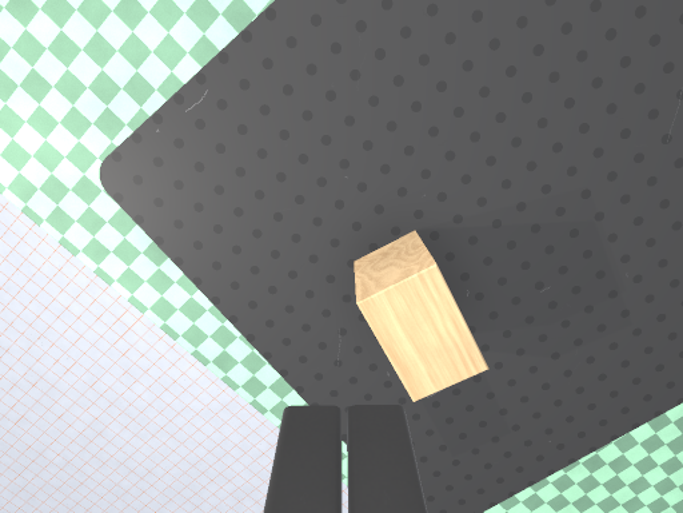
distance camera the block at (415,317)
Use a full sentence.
The estimated depth of the block at (415,317) from the camera is 238 mm.
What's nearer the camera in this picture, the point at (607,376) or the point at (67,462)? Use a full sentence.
For the point at (607,376) versus the point at (67,462), closer to the camera is the point at (607,376).
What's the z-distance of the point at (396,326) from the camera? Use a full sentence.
The point at (396,326) appears at a camera distance of 240 mm.
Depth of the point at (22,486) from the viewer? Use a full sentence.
The distance between the camera and the point at (22,486) comes out to 1584 mm.
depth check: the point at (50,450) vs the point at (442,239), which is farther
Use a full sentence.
Between the point at (50,450) and the point at (442,239), the object deeper in the scene is the point at (50,450).
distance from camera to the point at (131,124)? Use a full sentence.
The distance between the lens and the point at (131,124) is 281 mm.
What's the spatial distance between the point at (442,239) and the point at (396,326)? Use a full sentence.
From the point at (442,239) to the point at (396,326) it is 91 mm.
